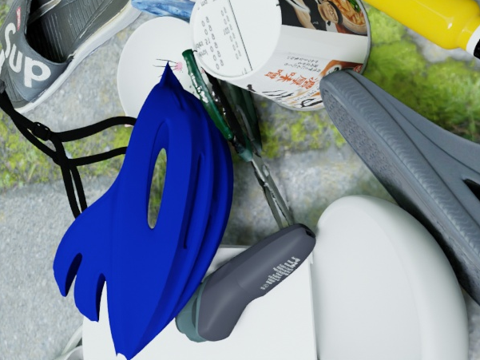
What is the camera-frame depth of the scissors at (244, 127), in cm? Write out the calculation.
Edge pixels: (189, 49), (295, 223)
Actual span across the view ≈ 18.5 cm
Span in pixels = √((295 - 189)² + (223 - 49)²) = 204 px
Focal length ≈ 730 px
Distance = focal length · actual span / span in pixels = 730 · 18.5 / 204 = 66.2 cm
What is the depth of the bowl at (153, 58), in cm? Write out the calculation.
Edge pixels: (137, 27), (136, 117)
Actual span across the view ≈ 8.8 cm
Span in pixels = √((137 - 136)² + (117 - 27)²) = 90 px
Distance = focal length · actual span / span in pixels = 730 · 8.8 / 90 = 71.4 cm
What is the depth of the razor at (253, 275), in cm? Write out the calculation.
Edge pixels: (188, 338), (302, 224)
Actual span across the view ≈ 13.3 cm
Span in pixels = √((302 - 188)² + (338 - 224)²) = 161 px
Distance = focal length · actual span / span in pixels = 730 · 13.3 / 161 = 60.3 cm
